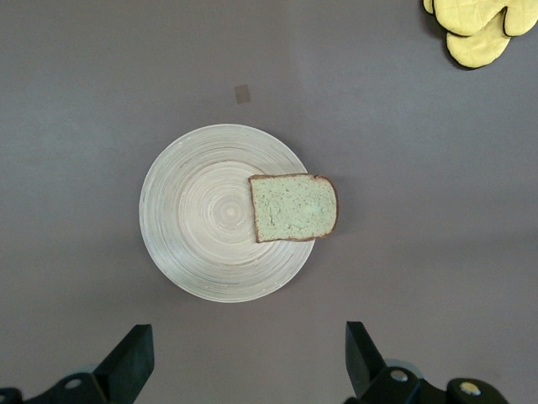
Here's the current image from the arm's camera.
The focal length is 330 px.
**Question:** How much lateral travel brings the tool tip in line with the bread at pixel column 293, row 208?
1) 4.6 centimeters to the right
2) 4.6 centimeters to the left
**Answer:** 1

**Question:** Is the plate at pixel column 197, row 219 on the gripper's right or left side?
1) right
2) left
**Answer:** 2

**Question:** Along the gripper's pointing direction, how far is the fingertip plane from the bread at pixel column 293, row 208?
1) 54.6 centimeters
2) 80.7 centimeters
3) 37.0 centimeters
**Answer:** 3

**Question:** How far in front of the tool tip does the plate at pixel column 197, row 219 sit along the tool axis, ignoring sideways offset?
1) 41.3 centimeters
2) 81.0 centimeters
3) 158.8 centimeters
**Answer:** 1

